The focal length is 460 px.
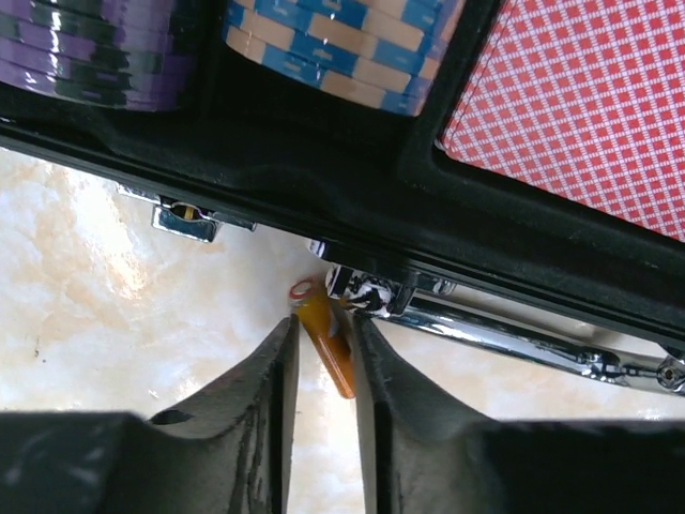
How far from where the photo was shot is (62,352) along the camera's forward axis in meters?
0.154

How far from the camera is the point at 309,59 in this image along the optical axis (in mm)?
70

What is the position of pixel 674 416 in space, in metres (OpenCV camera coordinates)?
(0.124, 0.059, 0.172)

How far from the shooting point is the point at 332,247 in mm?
96

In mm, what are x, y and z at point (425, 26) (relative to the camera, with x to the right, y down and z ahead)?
(13, -36, 72)

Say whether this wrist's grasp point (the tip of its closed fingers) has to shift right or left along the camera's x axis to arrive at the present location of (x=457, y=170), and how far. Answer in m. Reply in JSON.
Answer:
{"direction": "right", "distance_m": 0.031}

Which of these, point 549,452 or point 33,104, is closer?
point 549,452

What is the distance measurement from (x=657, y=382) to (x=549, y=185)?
0.250 ft

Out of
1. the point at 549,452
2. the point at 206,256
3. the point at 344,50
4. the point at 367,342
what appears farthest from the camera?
the point at 206,256

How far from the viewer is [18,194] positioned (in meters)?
0.128

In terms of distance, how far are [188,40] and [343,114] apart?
3.2 centimetres

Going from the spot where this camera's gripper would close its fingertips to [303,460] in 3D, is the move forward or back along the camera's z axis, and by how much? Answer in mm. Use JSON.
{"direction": "forward", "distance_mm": 32}

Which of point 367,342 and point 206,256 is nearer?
point 367,342

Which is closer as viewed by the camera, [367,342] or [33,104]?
[33,104]

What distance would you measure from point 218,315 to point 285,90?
81mm

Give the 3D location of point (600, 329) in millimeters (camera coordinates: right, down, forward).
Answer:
(83, 23, 148)

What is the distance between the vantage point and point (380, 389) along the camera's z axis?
8.7 cm

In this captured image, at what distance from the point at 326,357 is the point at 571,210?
81mm

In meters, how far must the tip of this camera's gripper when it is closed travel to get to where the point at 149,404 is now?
0.074

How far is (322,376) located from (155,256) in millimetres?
68

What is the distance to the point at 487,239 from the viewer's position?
0.096 m

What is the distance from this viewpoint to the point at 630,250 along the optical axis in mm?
110

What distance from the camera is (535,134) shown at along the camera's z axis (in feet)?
0.329

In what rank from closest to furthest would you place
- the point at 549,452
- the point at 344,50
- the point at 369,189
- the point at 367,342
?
1. the point at 549,452
2. the point at 344,50
3. the point at 369,189
4. the point at 367,342

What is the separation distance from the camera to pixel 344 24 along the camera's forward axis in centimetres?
6.8

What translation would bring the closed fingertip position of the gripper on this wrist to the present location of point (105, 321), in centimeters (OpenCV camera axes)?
(-7.2, 0.0, 0.0)

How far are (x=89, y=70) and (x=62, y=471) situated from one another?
6.3 cm
